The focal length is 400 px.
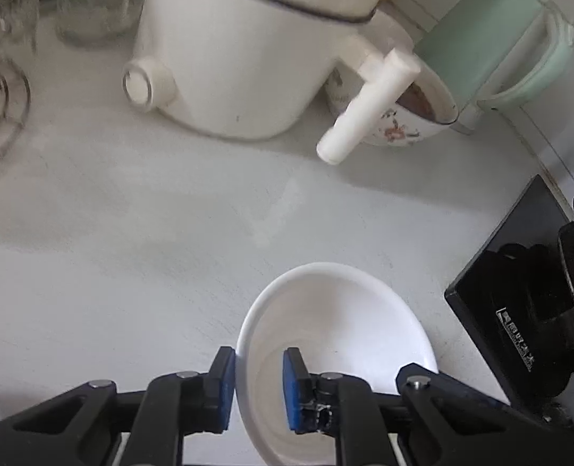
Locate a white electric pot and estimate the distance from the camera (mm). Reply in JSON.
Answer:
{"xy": [255, 37], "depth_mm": 229}

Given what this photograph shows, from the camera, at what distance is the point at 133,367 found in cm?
19.7

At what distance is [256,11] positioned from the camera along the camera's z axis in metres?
0.21

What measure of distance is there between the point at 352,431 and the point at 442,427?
20mm

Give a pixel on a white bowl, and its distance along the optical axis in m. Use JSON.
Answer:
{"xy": [340, 333], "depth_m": 0.210}

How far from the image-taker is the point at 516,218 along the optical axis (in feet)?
1.55

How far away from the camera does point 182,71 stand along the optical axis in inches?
10.06

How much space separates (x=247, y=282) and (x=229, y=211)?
5.4 centimetres

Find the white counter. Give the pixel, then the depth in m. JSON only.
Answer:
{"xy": [111, 261], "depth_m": 0.222}

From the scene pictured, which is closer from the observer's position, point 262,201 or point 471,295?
point 262,201

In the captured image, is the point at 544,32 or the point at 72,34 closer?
the point at 72,34

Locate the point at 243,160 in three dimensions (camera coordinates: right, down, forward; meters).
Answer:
(-0.034, -0.058, 0.310)

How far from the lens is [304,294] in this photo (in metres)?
0.20

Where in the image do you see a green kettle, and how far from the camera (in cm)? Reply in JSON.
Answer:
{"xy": [500, 37], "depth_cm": 41.8}

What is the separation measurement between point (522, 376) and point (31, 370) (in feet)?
1.31

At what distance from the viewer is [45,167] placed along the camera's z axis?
232 mm

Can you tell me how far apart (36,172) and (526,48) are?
1.778 feet

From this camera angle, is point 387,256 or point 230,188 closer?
point 230,188

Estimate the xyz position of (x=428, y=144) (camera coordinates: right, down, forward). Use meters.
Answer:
(0.173, -0.110, 0.461)

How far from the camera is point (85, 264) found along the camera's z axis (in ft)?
0.70

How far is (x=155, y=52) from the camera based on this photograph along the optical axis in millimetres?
253
